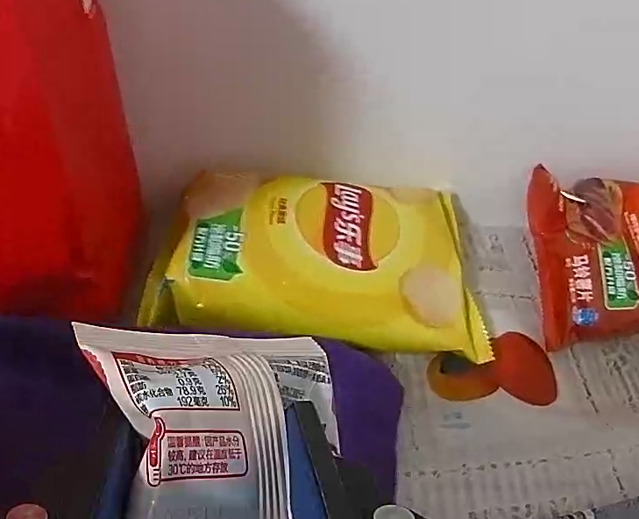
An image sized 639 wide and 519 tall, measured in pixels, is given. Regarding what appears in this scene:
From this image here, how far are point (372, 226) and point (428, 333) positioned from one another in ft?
0.224

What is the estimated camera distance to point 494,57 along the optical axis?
0.989ft

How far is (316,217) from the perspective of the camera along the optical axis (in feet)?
0.993

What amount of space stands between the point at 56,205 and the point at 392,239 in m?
0.180

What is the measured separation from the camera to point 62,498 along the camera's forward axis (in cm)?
7.6

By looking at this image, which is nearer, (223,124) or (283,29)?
(283,29)

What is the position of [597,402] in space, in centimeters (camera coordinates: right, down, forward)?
(17.0, 8.2, 28.6)

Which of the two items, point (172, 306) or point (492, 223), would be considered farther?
point (492, 223)

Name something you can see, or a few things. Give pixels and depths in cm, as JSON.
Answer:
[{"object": "white snack packet", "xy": [214, 454], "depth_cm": 9.8}, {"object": "purple cloth", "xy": [24, 383], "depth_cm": 24.6}]

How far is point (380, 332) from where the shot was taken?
0.278 metres

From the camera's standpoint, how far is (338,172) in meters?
0.349

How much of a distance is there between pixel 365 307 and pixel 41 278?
0.540 ft

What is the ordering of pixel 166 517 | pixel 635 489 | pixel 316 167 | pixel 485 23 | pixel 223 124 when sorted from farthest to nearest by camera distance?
pixel 316 167 > pixel 223 124 > pixel 485 23 > pixel 635 489 > pixel 166 517

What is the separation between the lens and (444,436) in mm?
262

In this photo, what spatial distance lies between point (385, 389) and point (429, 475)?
0.048m

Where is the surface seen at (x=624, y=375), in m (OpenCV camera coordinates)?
(0.200, 0.070, 0.303)

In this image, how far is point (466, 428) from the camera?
26.7cm

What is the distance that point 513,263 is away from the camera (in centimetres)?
36.5
